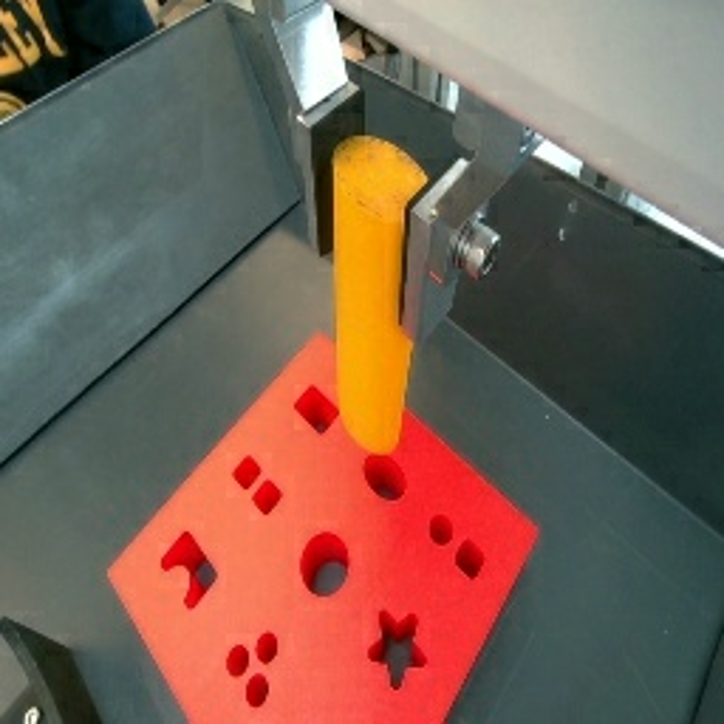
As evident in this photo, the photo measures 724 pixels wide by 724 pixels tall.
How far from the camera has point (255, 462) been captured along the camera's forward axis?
361mm

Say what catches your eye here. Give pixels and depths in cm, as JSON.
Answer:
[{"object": "peg", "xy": [369, 298], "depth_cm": 14.4}]

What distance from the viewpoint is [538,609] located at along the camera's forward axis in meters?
0.343

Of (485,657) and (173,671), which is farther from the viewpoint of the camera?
(485,657)

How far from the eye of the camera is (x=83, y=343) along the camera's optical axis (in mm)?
465

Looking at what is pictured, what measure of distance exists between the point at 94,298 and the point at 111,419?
10.4 centimetres

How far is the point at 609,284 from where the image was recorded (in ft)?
1.134

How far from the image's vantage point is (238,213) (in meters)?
0.550

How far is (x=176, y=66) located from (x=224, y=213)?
14.0cm

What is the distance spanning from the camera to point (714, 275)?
0.295 m

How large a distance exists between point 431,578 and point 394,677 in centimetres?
6.2

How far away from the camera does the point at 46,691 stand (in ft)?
0.933

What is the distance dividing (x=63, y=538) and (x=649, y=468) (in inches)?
20.49

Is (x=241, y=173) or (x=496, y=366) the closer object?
(x=496, y=366)

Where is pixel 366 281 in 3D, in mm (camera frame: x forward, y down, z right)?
(140, -19, 4)

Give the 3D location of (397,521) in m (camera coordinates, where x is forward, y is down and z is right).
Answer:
(0.330, 0.090, 0.032)

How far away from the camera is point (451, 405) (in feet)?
1.421

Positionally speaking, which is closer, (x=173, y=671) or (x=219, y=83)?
(x=173, y=671)
